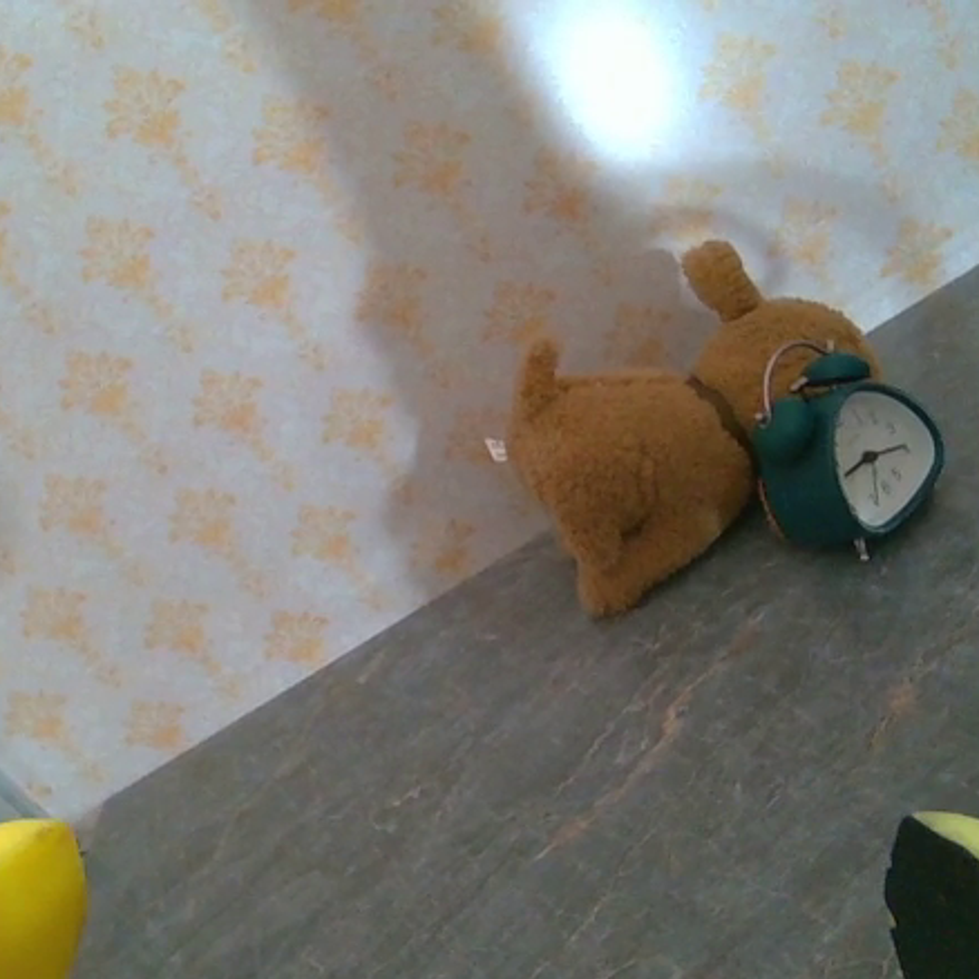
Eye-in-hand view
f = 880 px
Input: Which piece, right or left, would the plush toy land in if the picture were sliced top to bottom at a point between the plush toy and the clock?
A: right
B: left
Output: B
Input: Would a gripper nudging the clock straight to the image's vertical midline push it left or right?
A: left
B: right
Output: A
